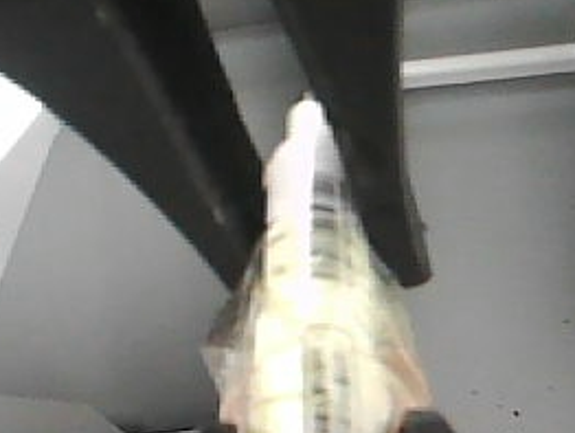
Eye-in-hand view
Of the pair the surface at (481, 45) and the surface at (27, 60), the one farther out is the surface at (481, 45).
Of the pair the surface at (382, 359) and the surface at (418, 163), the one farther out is the surface at (418, 163).
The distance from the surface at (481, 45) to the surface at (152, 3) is 114.5 cm.
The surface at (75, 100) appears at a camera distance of 12.7 cm.
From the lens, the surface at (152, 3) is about 13.4 cm away.
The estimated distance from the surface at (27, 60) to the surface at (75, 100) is 0.7 cm.
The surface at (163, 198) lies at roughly 13.7 cm from the camera.
